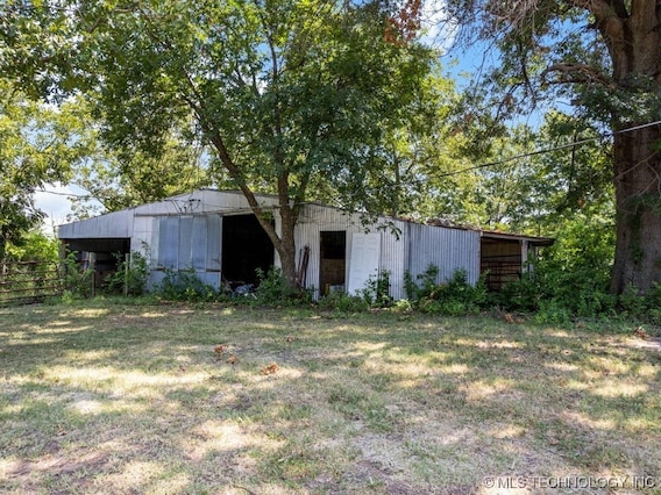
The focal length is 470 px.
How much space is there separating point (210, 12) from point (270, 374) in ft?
25.8

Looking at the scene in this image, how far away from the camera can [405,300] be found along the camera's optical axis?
31.3ft

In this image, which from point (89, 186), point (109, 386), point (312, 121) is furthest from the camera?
point (89, 186)

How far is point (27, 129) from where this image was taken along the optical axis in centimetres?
1662

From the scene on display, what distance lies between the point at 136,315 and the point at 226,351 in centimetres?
415

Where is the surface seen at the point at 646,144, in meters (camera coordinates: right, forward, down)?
(5.61, 8.47, -1.83)

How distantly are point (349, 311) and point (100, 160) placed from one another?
16026 millimetres

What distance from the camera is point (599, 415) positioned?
11.1 ft

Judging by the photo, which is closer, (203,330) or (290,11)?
(203,330)

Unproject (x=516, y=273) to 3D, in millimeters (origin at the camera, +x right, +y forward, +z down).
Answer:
(5466, 13971, 773)

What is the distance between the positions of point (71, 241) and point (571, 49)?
49.1 feet

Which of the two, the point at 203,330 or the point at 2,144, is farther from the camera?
the point at 2,144

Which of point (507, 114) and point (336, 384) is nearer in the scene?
point (336, 384)

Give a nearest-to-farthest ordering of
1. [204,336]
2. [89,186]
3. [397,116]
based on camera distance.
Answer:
[204,336] < [397,116] < [89,186]

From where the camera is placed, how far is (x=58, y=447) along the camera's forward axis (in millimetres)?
2776

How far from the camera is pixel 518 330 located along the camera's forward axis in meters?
6.90

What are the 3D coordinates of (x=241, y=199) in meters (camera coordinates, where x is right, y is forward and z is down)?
(-2.30, 12.06, -1.25)

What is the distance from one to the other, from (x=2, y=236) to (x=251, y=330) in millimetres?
13709

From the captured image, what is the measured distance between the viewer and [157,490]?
90.0 inches

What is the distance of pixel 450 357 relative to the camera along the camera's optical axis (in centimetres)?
512

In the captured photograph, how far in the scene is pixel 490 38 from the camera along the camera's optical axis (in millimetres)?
7418

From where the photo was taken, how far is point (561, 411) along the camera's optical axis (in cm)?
347

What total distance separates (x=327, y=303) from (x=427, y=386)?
241 inches
